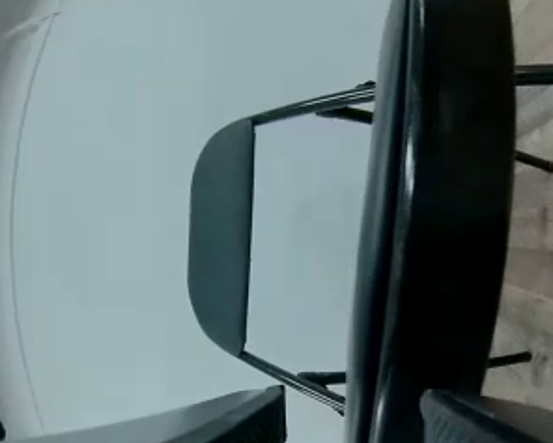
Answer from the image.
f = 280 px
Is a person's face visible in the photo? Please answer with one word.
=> No
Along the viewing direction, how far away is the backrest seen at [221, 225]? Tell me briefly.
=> About 542 mm.
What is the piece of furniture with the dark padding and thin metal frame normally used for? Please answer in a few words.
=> Sitting on
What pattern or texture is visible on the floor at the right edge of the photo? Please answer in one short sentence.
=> The floor has a wood-grain pattern.
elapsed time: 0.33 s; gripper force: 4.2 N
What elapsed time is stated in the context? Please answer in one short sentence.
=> The stated elapsed time is 0.33 s.
